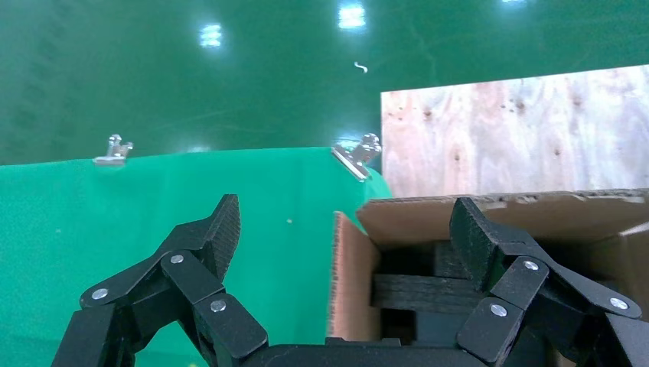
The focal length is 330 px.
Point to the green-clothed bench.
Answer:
(153, 199)

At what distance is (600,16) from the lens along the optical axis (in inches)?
19.25

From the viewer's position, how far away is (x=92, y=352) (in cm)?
7.1

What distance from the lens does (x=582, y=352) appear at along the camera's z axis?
0.09 m

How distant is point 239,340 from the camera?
73 millimetres

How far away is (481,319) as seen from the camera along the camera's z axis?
79 millimetres

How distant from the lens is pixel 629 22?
47.6cm

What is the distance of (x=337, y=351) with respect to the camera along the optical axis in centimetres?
6.9
